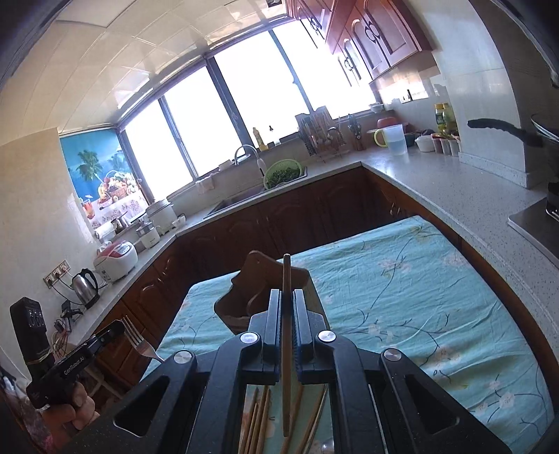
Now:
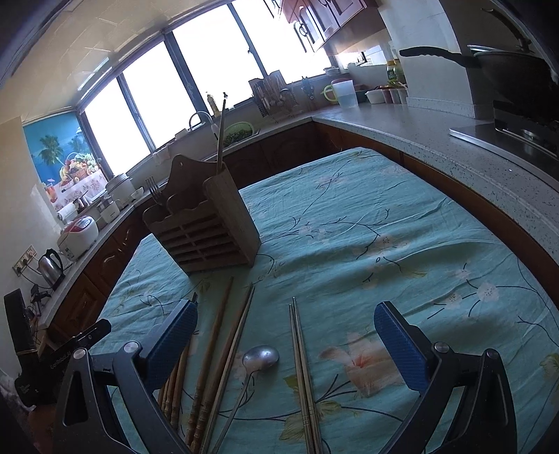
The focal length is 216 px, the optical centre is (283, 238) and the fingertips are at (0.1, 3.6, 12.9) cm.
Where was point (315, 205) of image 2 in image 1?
[382, 298]
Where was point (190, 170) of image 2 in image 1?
[265, 268]
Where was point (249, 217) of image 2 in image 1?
[320, 309]
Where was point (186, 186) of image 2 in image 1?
[262, 285]
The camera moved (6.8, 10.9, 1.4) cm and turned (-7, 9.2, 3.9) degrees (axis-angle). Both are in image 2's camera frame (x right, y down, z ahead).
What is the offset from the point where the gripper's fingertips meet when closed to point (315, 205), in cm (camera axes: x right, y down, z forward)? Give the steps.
In image 1: (382, 298)
Lens distortion: too large to triangulate
Depth ≈ 35.8 cm
Right of the camera ≈ 5.3 cm
Down from the camera ≈ -5.7 cm
Offset = (right, down, depth) − fingertips = (5.3, -5.7, 35.8) − (0.1, 3.6, 12.9) = (5.2, -9.3, 22.9) cm
Is that point where the fingertips would close? no
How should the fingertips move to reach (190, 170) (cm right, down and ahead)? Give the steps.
In image 1: (265, 268)
Lens distortion: too large to triangulate
Depth ≈ 28.1 cm
Right of the camera ≈ -13.6 cm
Down from the camera ≈ -10.0 cm
Offset = (right, down, depth) − fingertips = (-13.6, -10.0, 28.1) − (0.1, 3.6, 12.9) = (-13.7, -13.6, 15.2) cm
Is that point where the fingertips would close? no
